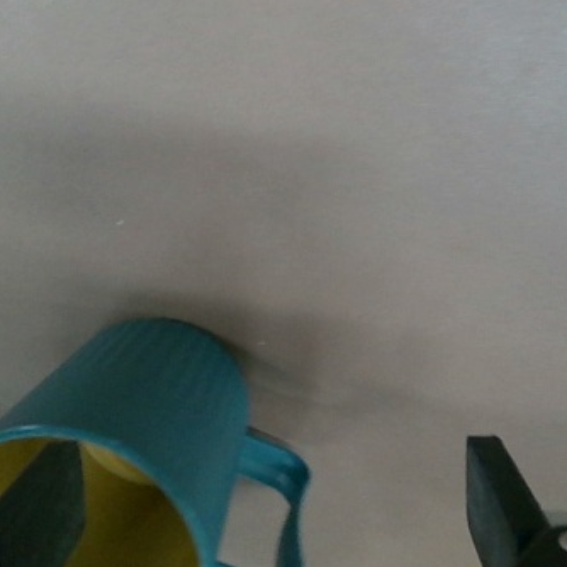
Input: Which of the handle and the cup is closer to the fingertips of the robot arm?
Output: The cup
